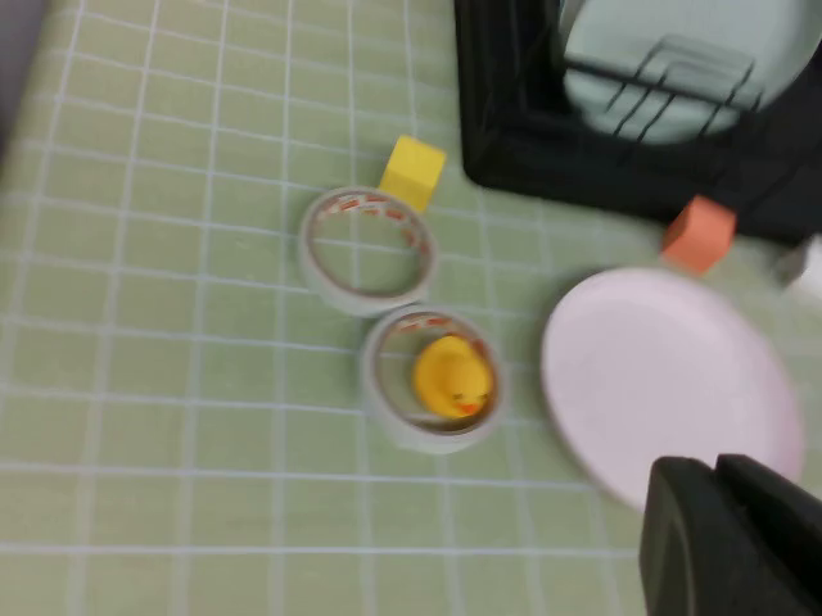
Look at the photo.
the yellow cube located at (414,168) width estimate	3 centimeters.
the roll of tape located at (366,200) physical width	9 centimeters.
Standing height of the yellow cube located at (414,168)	4 centimeters.
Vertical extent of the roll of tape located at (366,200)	2 centimeters.
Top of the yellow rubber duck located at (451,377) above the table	3 centimeters.
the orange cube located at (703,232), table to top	4 centimeters.
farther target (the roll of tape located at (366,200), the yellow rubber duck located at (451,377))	The roll of tape.
